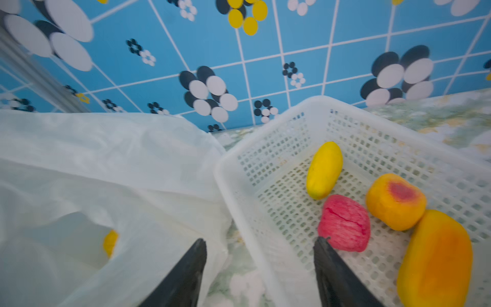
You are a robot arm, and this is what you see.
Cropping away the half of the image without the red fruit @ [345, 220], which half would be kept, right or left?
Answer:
Right
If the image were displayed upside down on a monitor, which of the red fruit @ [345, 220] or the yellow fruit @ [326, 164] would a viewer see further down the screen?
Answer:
The yellow fruit
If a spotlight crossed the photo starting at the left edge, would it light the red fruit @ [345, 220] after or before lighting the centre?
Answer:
After
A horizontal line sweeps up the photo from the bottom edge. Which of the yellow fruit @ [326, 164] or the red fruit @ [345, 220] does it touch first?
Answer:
The red fruit
